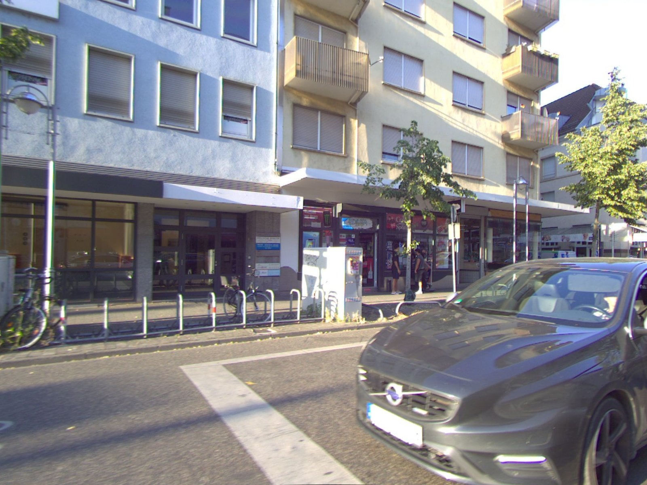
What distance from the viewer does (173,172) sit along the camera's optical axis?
11.8 metres

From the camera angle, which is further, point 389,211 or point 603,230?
point 603,230

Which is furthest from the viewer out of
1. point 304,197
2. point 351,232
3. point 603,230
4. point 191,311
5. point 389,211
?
point 603,230

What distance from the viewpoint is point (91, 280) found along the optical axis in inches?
427

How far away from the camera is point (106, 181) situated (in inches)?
373

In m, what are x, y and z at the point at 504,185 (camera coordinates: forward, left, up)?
(19.83, -9.10, 2.77)

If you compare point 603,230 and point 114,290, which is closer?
point 114,290

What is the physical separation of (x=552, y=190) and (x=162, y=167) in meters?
29.8

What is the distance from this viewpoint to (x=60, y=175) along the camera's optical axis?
9.05m

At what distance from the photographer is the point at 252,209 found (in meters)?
13.1

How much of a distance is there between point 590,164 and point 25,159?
19319 millimetres

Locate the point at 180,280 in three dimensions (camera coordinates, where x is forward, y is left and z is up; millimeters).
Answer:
(12791, 4565, -1176)

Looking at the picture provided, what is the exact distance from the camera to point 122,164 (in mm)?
11174

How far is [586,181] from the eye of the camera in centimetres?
1626

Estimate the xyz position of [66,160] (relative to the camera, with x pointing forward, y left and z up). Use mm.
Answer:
(10529, 6659, 2040)

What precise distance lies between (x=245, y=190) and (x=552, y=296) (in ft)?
28.8

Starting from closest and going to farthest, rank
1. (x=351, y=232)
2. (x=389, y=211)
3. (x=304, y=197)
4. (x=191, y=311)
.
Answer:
1. (x=191, y=311)
2. (x=304, y=197)
3. (x=351, y=232)
4. (x=389, y=211)

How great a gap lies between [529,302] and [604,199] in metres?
14.2

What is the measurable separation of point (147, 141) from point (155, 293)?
4371 millimetres

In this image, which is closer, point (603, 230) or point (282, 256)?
point (282, 256)

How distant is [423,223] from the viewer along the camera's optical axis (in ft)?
55.5

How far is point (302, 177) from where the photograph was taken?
12580mm

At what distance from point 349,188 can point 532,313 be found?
10.6 metres
